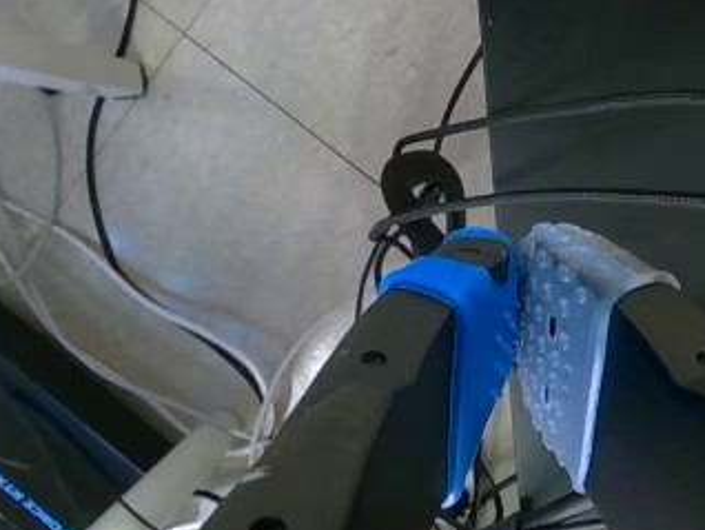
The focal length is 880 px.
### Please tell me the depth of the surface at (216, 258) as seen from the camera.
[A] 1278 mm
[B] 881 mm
[B]

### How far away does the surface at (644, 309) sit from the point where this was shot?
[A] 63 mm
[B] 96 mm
[B]

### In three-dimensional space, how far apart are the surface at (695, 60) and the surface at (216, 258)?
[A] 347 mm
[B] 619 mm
[B]

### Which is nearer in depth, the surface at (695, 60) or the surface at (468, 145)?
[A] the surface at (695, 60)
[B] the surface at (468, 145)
[A]

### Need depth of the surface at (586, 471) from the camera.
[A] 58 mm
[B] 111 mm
[B]

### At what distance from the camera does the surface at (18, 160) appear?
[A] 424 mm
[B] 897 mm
[B]

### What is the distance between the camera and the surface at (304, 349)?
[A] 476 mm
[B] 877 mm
[B]

